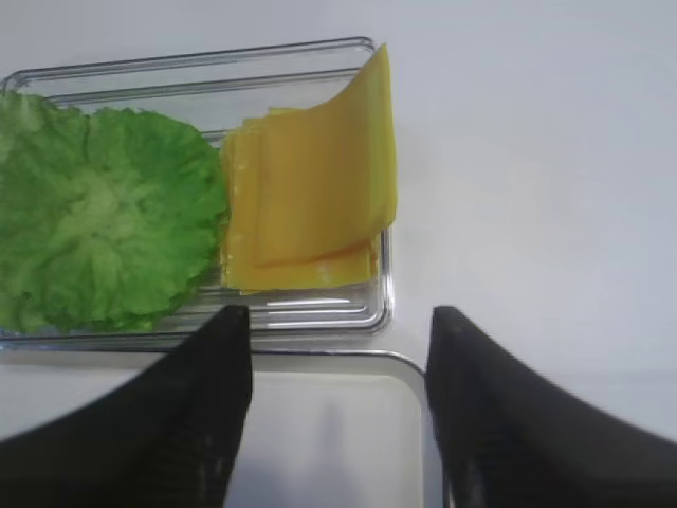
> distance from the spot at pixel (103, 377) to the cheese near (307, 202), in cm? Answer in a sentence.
The direct distance between the spot at pixel (103, 377) and the cheese near (307, 202) works out to 15.0 centimetres.
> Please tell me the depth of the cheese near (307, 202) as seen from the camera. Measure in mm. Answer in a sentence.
From the viewpoint of this photo, the cheese near (307, 202) is 254 millimetres away.
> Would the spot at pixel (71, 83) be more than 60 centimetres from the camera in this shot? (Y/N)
N
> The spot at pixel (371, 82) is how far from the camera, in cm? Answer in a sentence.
The depth of the spot at pixel (371, 82) is 23.1 centimetres.
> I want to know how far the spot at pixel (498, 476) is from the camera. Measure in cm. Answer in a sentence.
In this image, the depth of the spot at pixel (498, 476) is roughly 7.3 centimetres.
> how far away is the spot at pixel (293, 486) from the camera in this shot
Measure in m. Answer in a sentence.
The spot at pixel (293, 486) sits 0.257 metres from the camera.
